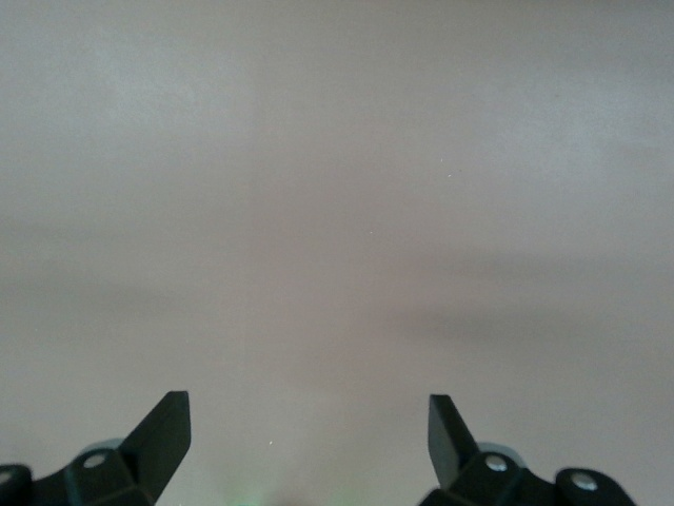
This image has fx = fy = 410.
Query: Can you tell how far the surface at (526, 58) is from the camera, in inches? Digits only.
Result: 20
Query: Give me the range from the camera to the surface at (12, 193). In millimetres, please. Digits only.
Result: 538
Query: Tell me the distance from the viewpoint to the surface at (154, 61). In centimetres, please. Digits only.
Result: 50
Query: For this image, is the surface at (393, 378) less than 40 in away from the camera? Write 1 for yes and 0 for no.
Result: 1
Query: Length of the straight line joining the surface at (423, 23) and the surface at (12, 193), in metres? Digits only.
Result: 0.58
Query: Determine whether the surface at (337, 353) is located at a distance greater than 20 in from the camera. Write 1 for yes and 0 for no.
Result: 1
